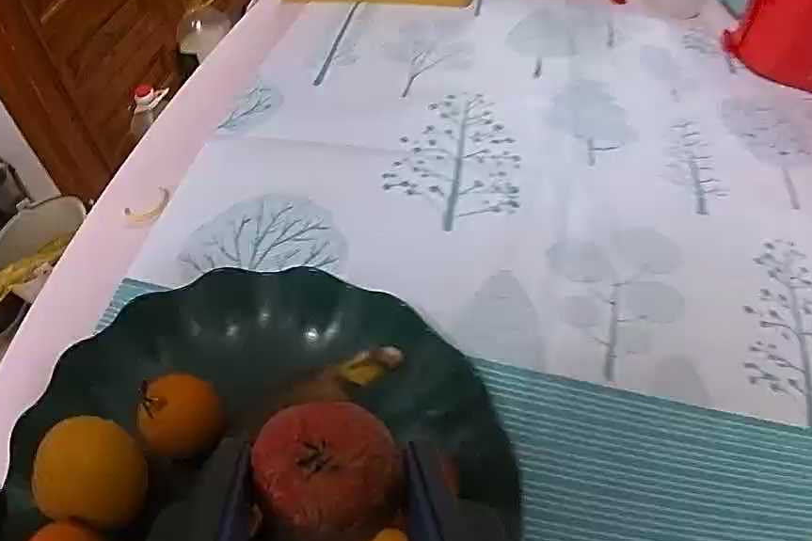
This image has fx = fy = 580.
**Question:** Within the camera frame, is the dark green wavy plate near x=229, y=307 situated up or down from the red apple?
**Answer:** up

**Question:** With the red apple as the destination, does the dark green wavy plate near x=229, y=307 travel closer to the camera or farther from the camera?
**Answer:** closer

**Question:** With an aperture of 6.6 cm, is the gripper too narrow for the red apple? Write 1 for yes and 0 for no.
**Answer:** 0

